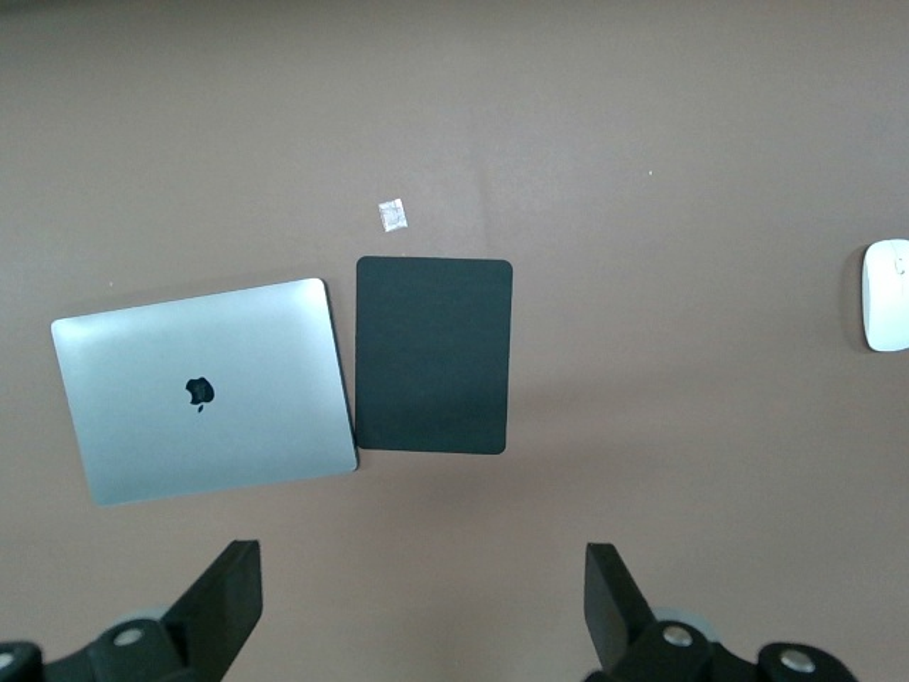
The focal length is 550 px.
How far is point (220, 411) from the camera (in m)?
0.59
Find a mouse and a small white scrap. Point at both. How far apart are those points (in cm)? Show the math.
Mouse: pixel (888, 294), depth ~ 54.2 cm
Small white scrap: pixel (394, 213), depth ~ 56.9 cm
Offset across the image ~ 50.1 cm
Depth offset = 56.9 - 54.2 = 2.7 cm
Straight-line distance = sqrt(offset across the image**2 + depth offset**2) = sqrt(50.1**2 + 2.7**2) = 50.2 cm
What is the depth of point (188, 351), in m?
0.58
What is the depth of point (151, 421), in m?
0.59
